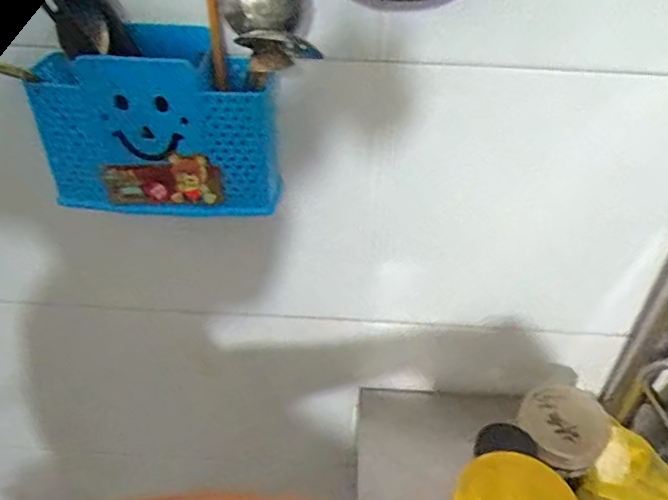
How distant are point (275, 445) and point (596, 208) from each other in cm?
48.1

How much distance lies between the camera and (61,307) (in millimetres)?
651

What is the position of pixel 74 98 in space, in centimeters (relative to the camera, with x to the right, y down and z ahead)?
(-19.1, -11.2, 43.4)

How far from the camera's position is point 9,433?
79.0cm

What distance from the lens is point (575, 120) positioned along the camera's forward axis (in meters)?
0.49

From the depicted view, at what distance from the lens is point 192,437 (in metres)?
0.76

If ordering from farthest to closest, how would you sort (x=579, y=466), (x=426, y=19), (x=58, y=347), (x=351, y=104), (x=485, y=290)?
(x=58, y=347), (x=485, y=290), (x=579, y=466), (x=351, y=104), (x=426, y=19)

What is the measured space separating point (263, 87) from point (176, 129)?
0.247ft

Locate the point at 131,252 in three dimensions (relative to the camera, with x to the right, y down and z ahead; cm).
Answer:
(-20.0, 0.2, 58.0)

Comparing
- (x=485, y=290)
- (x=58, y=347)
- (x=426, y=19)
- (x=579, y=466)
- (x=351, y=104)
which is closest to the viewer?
(x=426, y=19)

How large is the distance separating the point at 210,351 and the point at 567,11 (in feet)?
1.64

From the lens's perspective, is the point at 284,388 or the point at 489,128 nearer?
the point at 489,128

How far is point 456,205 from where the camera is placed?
1.819ft

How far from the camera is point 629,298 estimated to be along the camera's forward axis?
0.61 metres

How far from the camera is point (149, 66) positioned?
0.41 m

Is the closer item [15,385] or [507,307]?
[507,307]

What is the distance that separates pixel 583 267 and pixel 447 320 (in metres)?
0.15

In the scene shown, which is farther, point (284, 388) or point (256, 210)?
point (284, 388)

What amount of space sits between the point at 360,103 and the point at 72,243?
1.038 feet

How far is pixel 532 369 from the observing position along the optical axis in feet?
2.25

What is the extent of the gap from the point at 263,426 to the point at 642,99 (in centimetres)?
55.6

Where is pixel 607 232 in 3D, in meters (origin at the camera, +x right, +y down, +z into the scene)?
(0.266, -0.017, 0.572)

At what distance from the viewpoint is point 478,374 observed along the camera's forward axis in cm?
69.6
